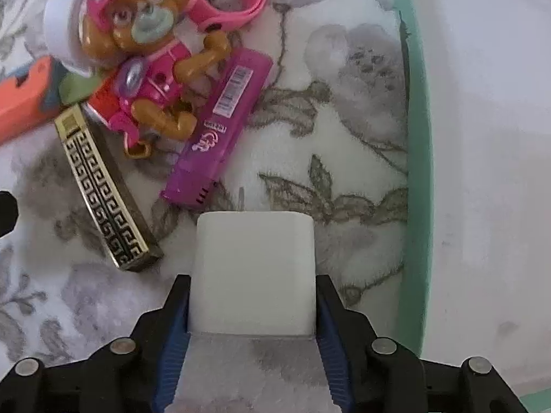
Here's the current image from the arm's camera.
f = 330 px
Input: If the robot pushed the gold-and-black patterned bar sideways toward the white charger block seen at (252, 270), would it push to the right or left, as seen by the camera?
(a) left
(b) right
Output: (b) right
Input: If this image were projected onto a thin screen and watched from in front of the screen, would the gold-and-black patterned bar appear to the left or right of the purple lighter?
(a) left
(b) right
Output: (a) left
